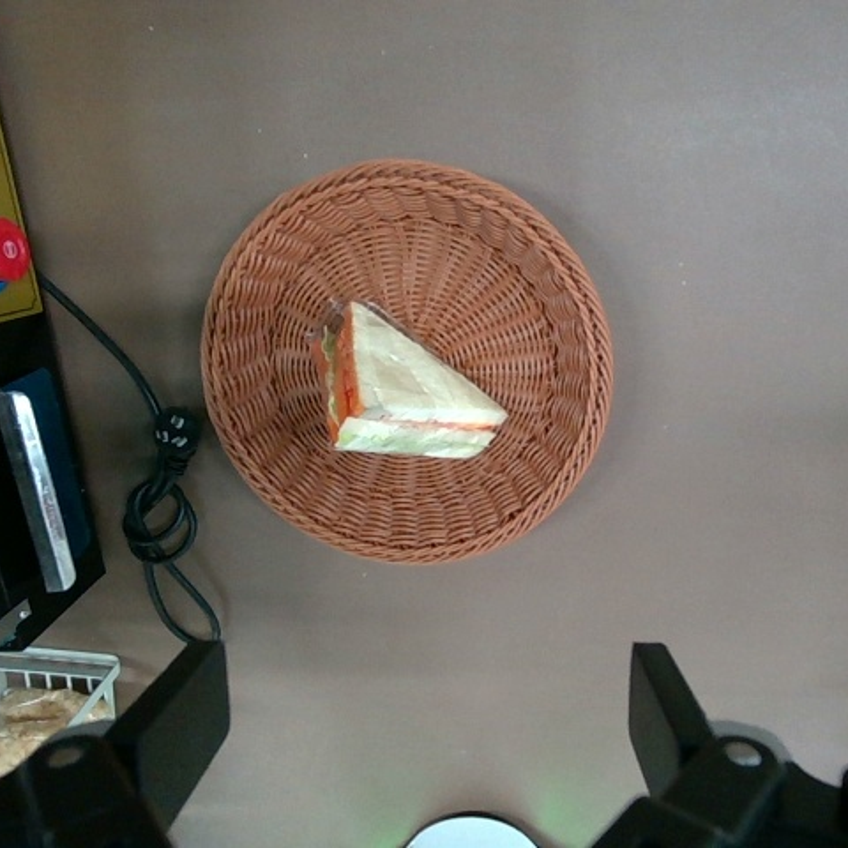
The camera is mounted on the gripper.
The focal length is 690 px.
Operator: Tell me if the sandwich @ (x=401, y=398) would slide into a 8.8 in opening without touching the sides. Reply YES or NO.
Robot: YES
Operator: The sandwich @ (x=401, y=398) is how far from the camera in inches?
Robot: about 17.2 in
